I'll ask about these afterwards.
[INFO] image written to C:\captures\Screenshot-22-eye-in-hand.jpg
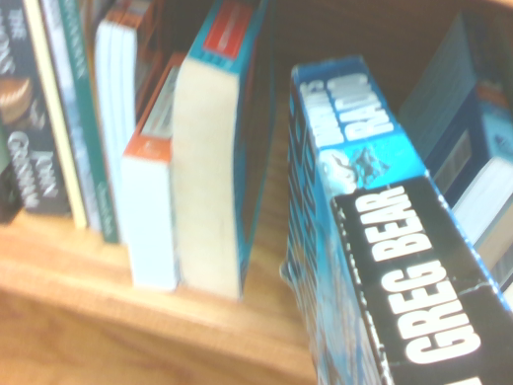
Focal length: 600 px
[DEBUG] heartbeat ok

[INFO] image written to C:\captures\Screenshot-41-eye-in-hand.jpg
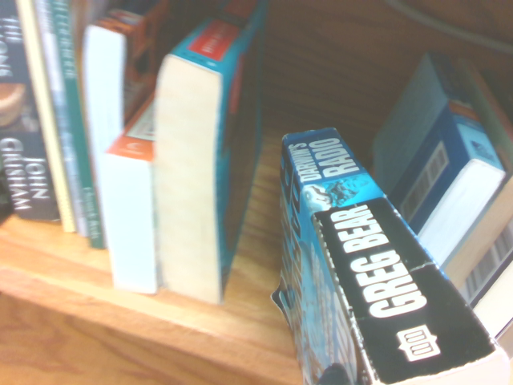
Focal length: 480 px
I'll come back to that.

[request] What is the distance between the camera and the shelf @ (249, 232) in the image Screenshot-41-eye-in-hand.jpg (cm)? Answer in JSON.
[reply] {"estimate_cm": 33.7}
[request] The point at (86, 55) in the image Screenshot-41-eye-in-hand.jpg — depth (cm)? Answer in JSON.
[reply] {"estimate_cm": 23.2}
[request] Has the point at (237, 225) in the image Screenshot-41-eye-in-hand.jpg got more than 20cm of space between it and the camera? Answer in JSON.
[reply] {"estimate": true}
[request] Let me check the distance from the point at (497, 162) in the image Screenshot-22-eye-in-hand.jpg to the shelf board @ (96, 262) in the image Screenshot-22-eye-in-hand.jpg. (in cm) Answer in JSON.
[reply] {"estimate_cm": 21.3}
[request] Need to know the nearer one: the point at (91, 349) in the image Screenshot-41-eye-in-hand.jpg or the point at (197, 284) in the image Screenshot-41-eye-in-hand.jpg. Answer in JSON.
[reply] {"estimate": "point at (197, 284) in the image Screenshot-41-eye-in-hand.jpg"}
